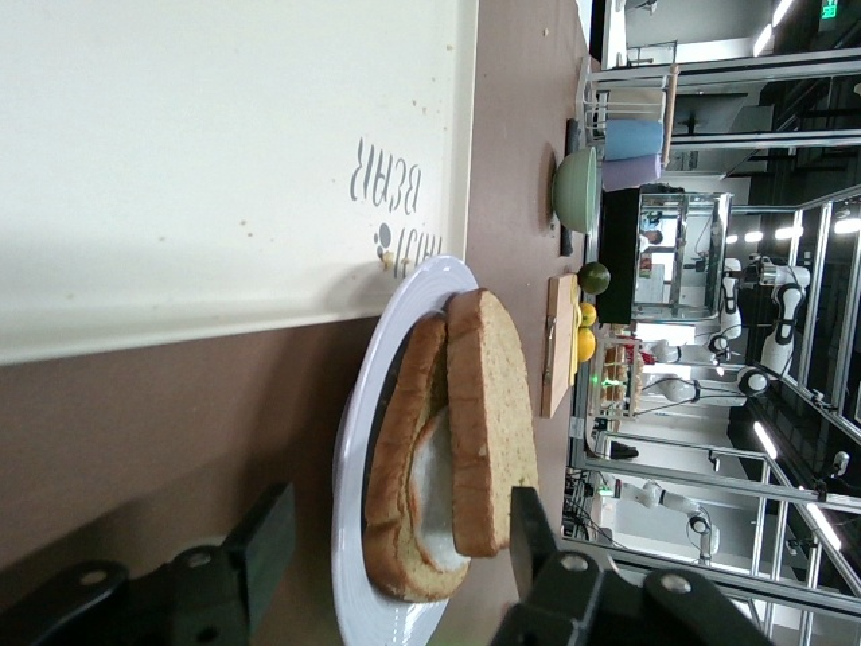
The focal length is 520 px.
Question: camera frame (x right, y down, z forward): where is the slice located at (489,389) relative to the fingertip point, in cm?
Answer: 3.8, -3.1, 10.4

